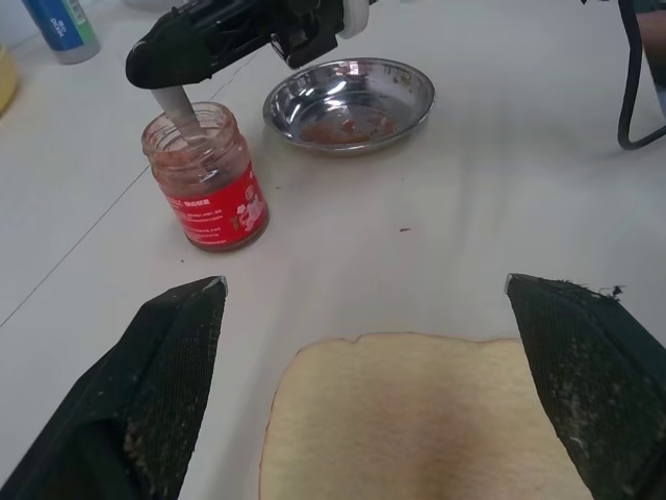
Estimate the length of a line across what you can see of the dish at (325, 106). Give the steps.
Physical size ~ 13.6 cm
Endpoints: (263, 106), (431, 106)
Size in pixels = 431 - 263 = 168 px
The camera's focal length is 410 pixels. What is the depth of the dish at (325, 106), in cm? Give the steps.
Depth = focal length * physical size / size in pixels = 410 * 13.6 / 168 = 33.2 cm
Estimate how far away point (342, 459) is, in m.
0.172
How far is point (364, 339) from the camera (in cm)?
20.8
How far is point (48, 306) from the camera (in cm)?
25.7
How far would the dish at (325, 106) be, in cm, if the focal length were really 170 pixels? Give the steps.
Depth = focal length * physical size / size in pixels = 170 * 13.6 / 168 = 13.8 cm
